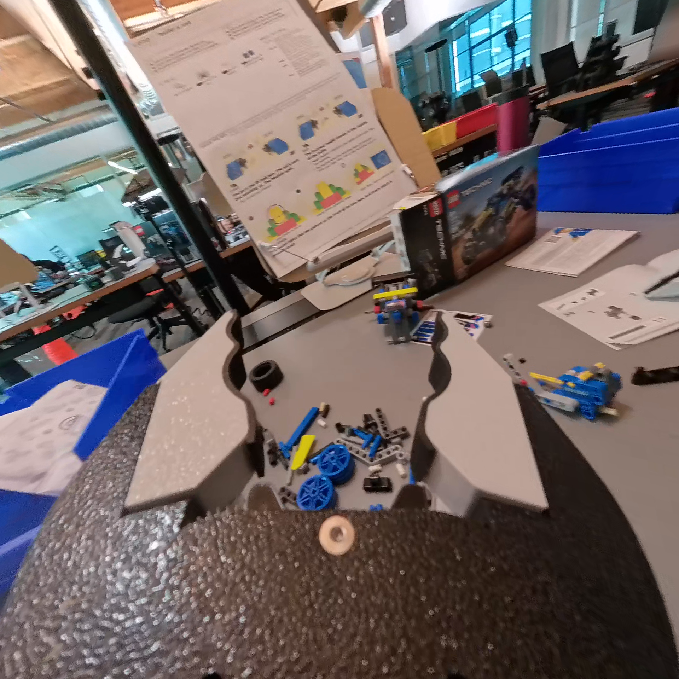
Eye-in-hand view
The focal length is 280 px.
Query: In terms of distance to the camera, which is greater: the spot at <632, 103> or the spot at <642, 307>?
Result: the spot at <632, 103>
Query: In terms of distance to the camera, which is greater: the spot at <13, 64> or the spot at <225, 503>?
Result: the spot at <13, 64>
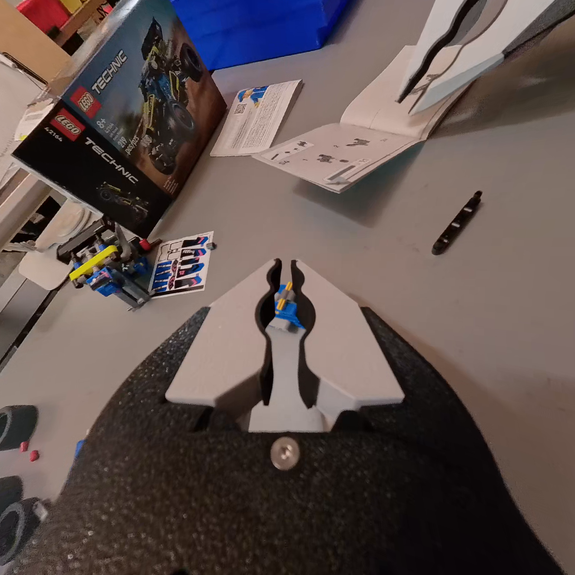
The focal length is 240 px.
Query: In terms of distance to the camera, which is greater: the spot at <31, 86> or the spot at <44, 215>?
Result: the spot at <44, 215>
Query: In terms of distance to the camera, which is greater: the spot at <483, 420> or the spot at <243, 45>?
Result: the spot at <243, 45>
